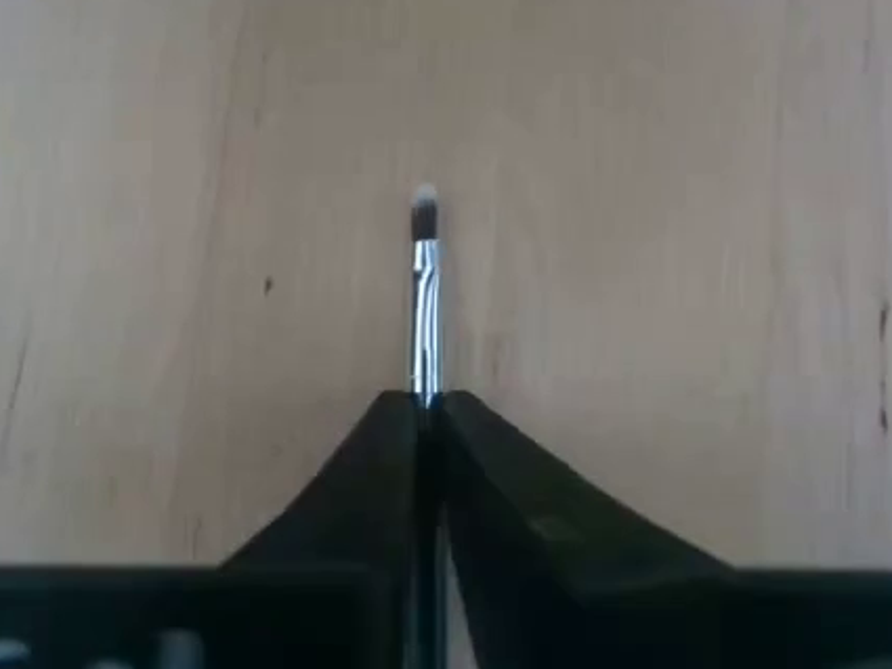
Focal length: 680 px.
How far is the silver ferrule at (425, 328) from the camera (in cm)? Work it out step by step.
Actual span ≈ 2.5 cm
Edges: (425, 240), (425, 407)
Apparent span = 407 - 240 = 167 px
Distance from the camera = focal length × actual span / apparent span = 680 × 2.5 / 167 = 10.2 cm
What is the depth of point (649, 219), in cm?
10.0
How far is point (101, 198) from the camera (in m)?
0.106
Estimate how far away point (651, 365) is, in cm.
9.8
